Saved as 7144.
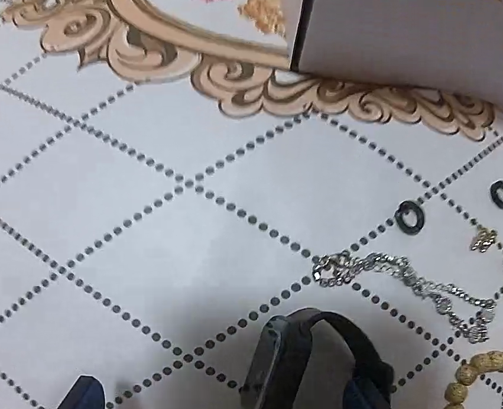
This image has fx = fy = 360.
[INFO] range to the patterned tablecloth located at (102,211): 5 inches
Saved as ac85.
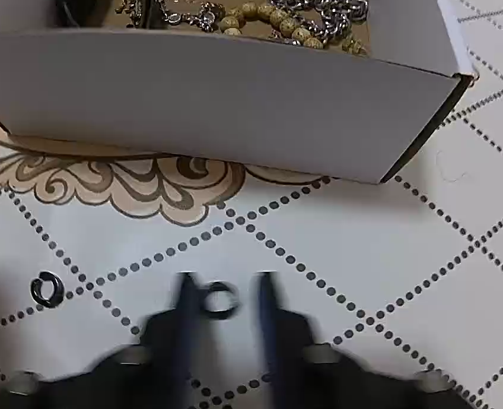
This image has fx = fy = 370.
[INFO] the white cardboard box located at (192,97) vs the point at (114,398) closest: The point at (114,398)
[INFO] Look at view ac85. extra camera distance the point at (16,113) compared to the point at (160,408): 2 inches
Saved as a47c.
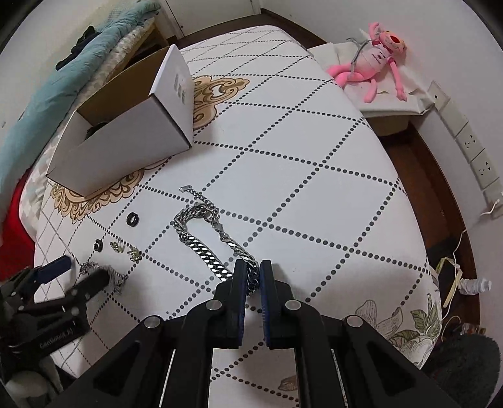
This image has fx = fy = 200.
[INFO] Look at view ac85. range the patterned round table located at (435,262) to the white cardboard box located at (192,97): 4 inches
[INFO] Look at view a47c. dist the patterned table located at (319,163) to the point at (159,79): 6 inches
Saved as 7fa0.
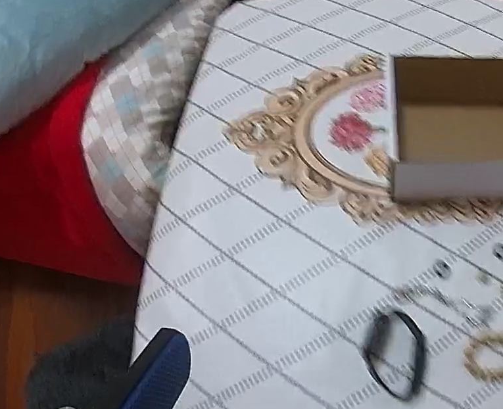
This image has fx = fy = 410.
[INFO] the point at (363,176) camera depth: 15 inches
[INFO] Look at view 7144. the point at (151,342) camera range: 5 inches
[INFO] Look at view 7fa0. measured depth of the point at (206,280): 15 inches
